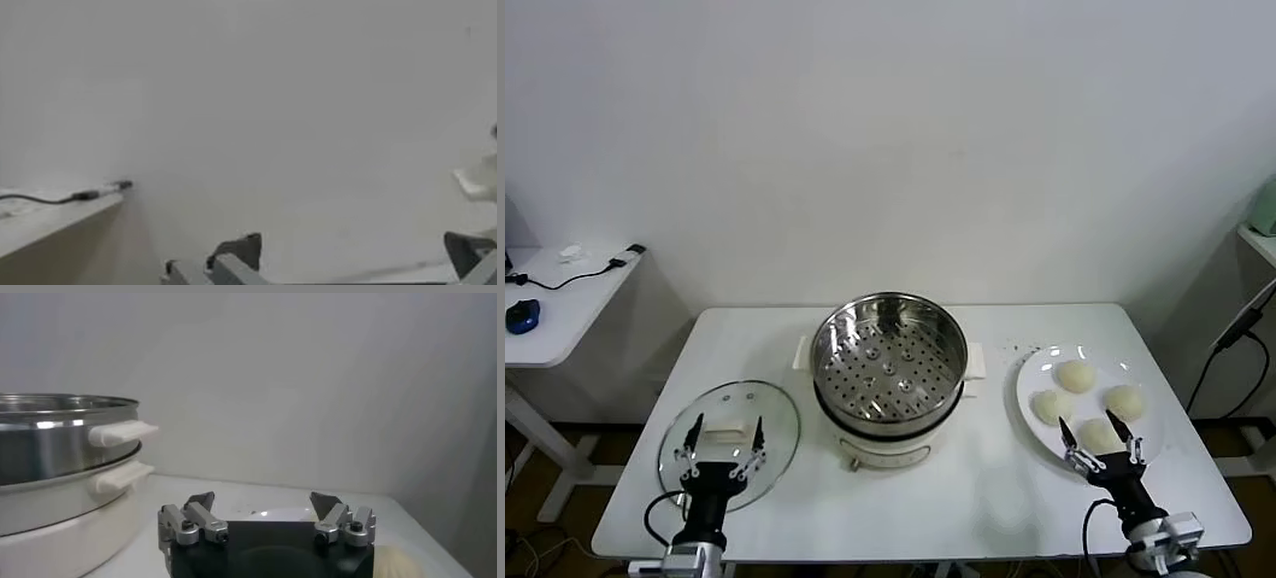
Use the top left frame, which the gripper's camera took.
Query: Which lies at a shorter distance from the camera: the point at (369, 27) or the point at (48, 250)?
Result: The point at (369, 27).
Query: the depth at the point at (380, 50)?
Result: 0.627 m.
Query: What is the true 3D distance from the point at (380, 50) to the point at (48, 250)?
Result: 0.611 m.
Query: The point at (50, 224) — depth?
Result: 0.617 m.
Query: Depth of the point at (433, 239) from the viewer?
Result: 0.641 m.
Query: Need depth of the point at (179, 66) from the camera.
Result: 0.706 m.
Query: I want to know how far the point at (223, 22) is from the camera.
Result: 0.681 m.
